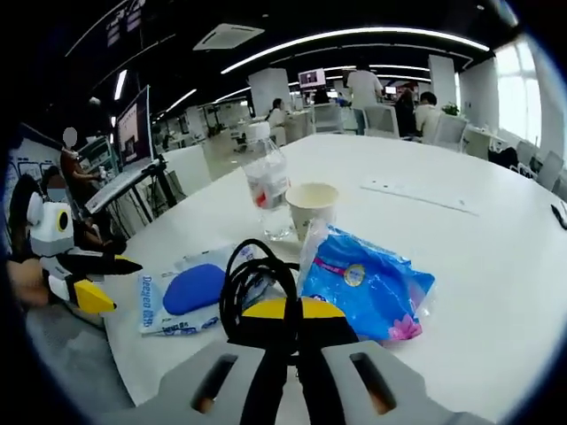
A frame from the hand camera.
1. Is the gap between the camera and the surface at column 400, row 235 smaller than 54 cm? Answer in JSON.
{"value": true}
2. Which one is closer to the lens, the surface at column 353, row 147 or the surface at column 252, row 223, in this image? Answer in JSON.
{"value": "surface at column 252, row 223"}
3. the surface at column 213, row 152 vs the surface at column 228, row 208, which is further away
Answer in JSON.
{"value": "surface at column 213, row 152"}
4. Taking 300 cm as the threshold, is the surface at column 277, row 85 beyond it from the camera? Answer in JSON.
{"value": true}
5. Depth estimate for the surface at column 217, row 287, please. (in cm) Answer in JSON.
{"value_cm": 21.6}
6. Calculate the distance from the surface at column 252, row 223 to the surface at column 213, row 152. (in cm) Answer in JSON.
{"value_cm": 488.2}
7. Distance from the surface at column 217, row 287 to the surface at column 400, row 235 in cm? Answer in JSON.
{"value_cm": 27.9}
